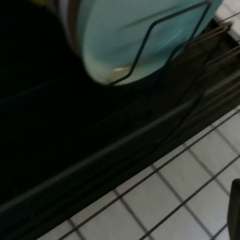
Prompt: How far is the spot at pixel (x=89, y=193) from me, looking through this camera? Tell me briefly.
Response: Roughly 0.324 metres from the viewpoint.

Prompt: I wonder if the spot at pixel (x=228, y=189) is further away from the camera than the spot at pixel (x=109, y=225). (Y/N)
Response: Y

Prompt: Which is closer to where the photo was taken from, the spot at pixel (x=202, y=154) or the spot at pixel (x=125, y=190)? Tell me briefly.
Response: The spot at pixel (x=125, y=190), I think.

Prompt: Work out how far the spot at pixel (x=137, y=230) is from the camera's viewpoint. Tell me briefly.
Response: The spot at pixel (x=137, y=230) sits about 0.330 metres away.

